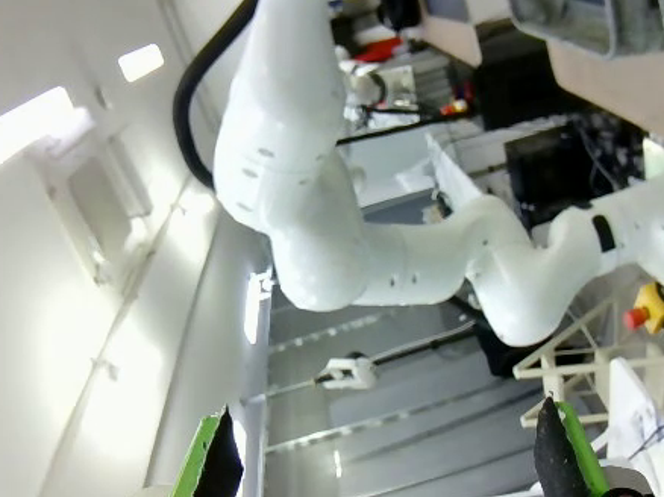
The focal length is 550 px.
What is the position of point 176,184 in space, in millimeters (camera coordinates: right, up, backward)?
(-1179, 495, -4104)

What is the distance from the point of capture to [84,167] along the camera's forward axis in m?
2.782

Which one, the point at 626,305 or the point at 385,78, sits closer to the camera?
the point at 385,78

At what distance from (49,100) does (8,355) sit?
145.9 cm

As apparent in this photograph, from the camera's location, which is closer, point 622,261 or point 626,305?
point 622,261

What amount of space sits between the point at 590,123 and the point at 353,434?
2.573 metres

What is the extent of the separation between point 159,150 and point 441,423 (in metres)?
2.851

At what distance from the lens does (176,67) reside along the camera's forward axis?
513.4cm

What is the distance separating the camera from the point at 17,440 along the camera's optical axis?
5.425 feet

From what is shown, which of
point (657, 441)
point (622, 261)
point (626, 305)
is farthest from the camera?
point (626, 305)

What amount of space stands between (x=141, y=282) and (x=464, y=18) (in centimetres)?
217.2

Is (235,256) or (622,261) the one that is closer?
(622,261)

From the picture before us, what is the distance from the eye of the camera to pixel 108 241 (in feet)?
9.157

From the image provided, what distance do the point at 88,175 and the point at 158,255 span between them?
2.419 ft

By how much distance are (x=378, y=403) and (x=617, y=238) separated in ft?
11.226

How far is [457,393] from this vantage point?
3.873m

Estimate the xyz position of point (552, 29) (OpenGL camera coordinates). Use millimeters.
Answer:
(290, 293, -659)

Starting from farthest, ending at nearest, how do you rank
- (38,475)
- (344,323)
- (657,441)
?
(344,323) > (38,475) > (657,441)

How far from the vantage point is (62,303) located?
222.2 centimetres

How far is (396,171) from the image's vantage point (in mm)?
2832

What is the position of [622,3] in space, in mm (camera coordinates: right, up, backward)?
(280, 241, -453)

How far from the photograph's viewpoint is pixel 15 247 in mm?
2019

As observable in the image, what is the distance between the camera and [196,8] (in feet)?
18.175
